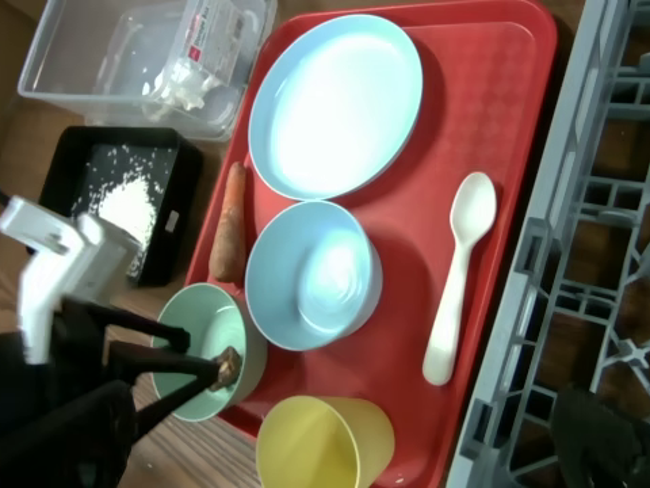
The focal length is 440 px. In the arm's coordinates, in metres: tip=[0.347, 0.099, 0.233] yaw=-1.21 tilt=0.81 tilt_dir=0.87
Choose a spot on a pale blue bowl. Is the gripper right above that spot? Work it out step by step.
Pale blue bowl: pixel (313, 270)
Where the gripper would land: (476, 378)
Error right in the picture ≈ -0.156 m
Error up in the picture ≈ 0.085 m
Picture right, in the arm's axes = (cos(yaw), sin(yaw)) = (cos(-1.21), sin(-1.21)) = (0.353, -0.936)
Picture up, in the arm's axes = (-sin(yaw), cos(yaw)) = (0.936, 0.353)
Move = error right · picture right + error up · picture up = -0.156 · (0.353, -0.936) + 0.085 · (0.936, 0.353) = (0.024, 0.176) m
Goal = tip + move = (0.347, 0.099) + (0.024, 0.176) = (0.371, 0.275) m
Length of the move = √(0.024² + 0.176²) = 0.178 m
Lined up (within 0.02 m)? 0.178 ≥ 0.02, so no
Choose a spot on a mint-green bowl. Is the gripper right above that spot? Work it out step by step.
Mint-green bowl: pixel (202, 311)
Where the gripper would land: (476, 378)
Error right in the picture ≈ -0.267 m
Error up in the picture ≈ 0.052 m
Picture right, in the arm's axes = (cos(yaw), sin(yaw)) = (cos(-1.21), sin(-1.21)) = (0.353, -0.936)
Picture up, in the arm's axes = (-sin(yaw), cos(yaw)) = (0.936, 0.353)
Move = error right · picture right + error up · picture up = -0.267 · (0.353, -0.936) + 0.052 · (0.936, 0.353) = (-0.046, 0.268) m
Goal = tip + move = (0.347, 0.099) + (-0.046, 0.268) = (0.301, 0.367) m
Length of the move = √((-0.046)² + 0.268²) = 0.272 m
Lined up (within 0.02 m)? 0.272 ≥ 0.02, so no
